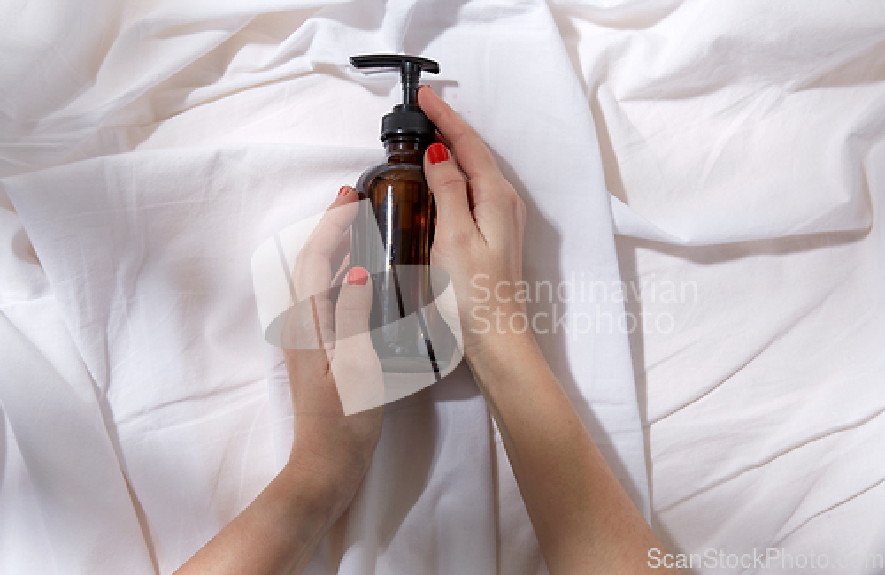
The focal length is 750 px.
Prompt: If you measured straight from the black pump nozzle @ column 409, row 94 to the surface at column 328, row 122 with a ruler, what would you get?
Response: ~7.9 centimetres

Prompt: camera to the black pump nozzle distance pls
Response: ~47.0 centimetres

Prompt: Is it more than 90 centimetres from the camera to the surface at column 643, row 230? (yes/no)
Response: no

